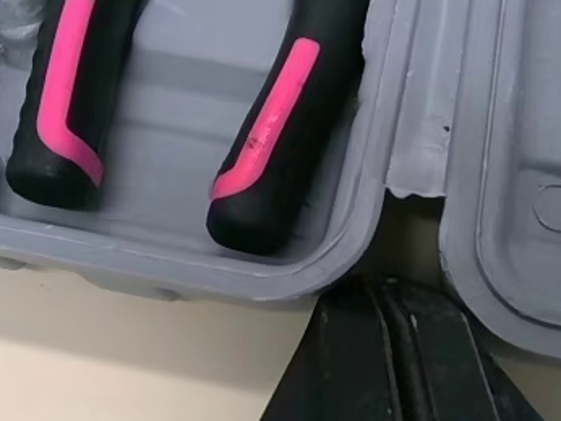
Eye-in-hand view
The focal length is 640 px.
- How far do you reckon the spot at (0, 342) is from the spot at (39, 225), in inches?
- 0.9 inches
- Tell me the distance between the camera and the spot at (556, 267). (in inches)
- 3.4 inches
- Work out how far the spot at (389, 287) is from the camera's viewpoint. (in inches)
- 3.3 inches
- Depth estimate for the spot at (10, 62), please. (in inches)
- 4.5 inches
- What's the camera's distance to the spot at (39, 225), in inches?
- 3.6 inches
